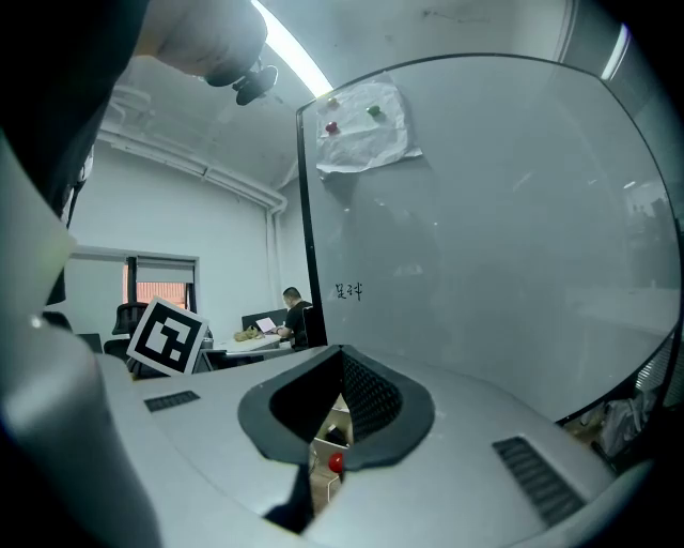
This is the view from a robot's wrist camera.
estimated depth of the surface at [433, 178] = 216 mm
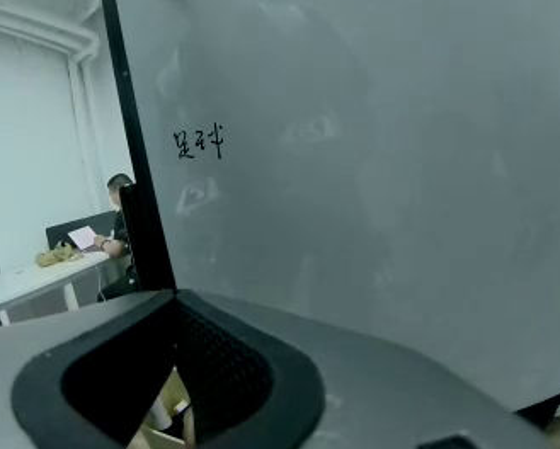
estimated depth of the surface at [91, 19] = 1590 mm
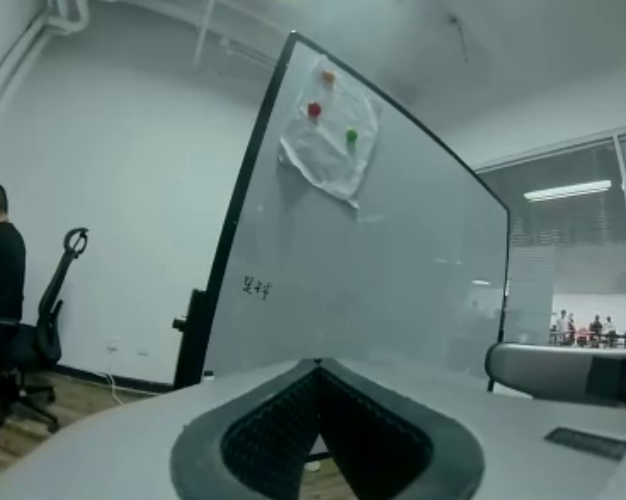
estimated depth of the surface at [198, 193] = 2073 mm
